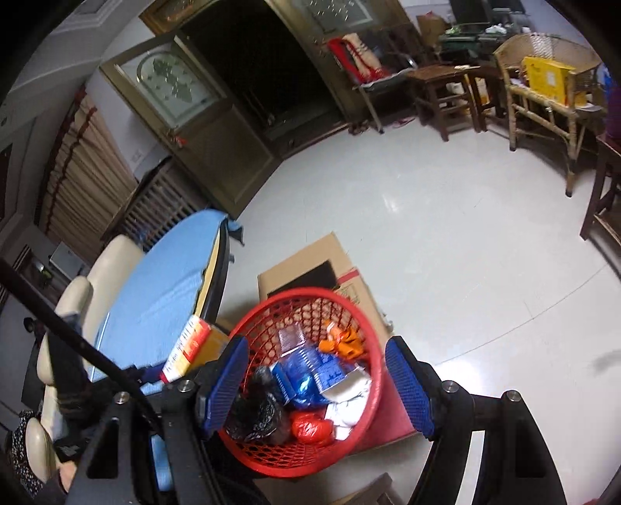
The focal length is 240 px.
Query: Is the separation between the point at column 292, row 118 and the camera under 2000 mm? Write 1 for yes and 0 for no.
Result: 0
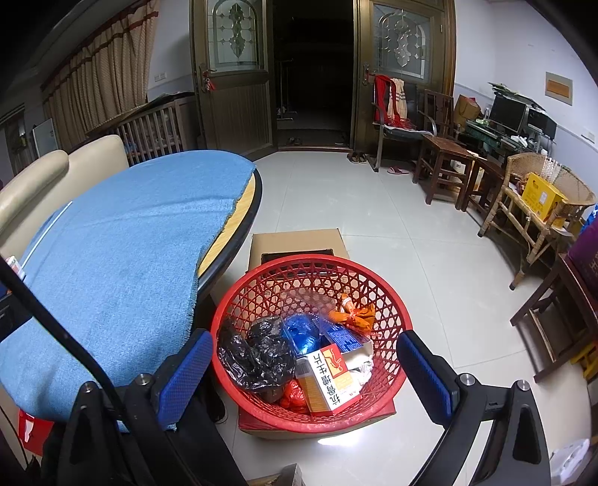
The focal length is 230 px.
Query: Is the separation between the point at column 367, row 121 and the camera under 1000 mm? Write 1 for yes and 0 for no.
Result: 0
